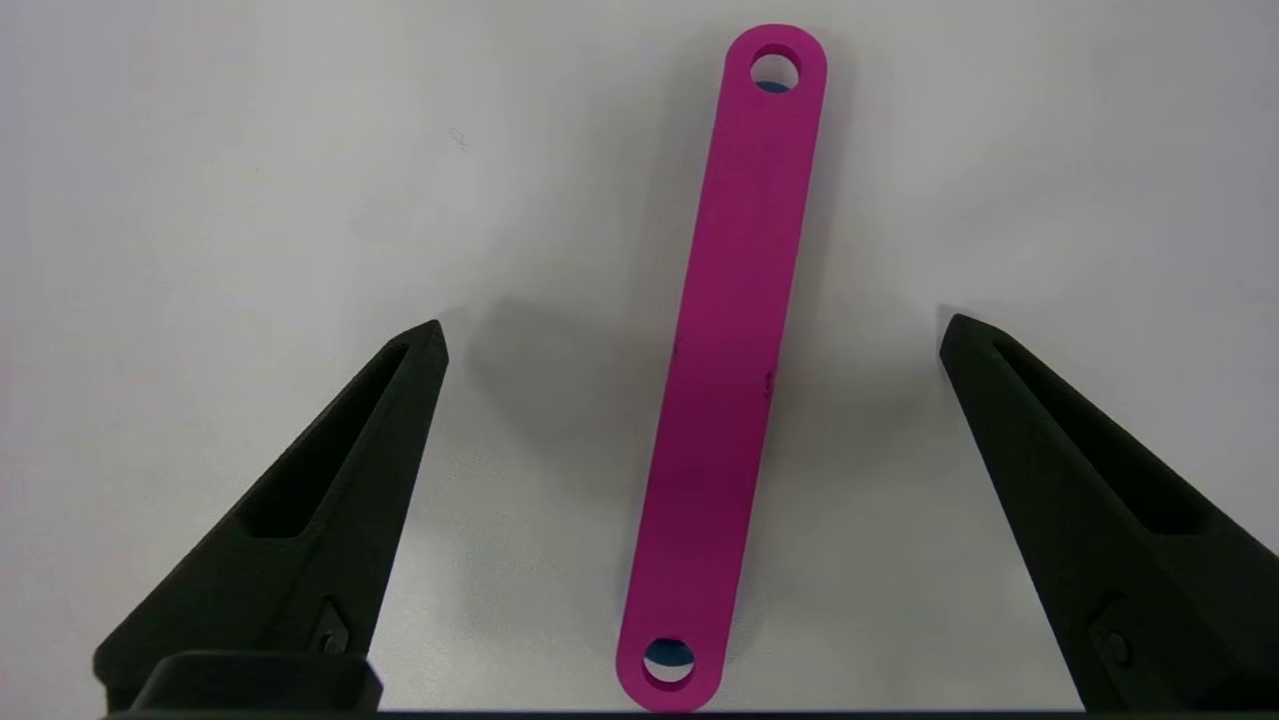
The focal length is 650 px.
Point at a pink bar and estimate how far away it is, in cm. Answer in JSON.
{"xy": [721, 373], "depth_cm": 12.3}
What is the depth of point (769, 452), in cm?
13.6
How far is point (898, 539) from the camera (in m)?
0.13
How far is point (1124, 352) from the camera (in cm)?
13.4
